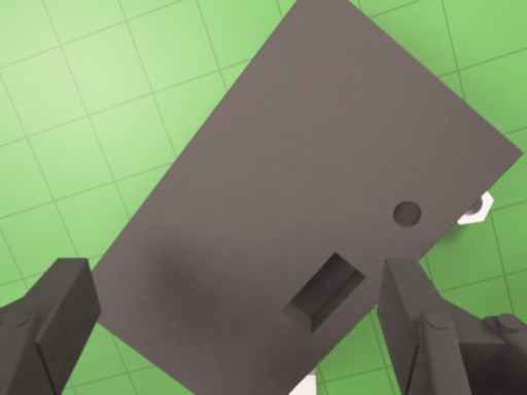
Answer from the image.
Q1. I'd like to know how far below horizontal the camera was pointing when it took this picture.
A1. 77 deg

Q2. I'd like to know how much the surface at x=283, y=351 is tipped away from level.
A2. 0 deg

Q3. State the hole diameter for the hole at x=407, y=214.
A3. 1 centimeter

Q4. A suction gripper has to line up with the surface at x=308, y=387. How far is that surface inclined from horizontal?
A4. 0 deg

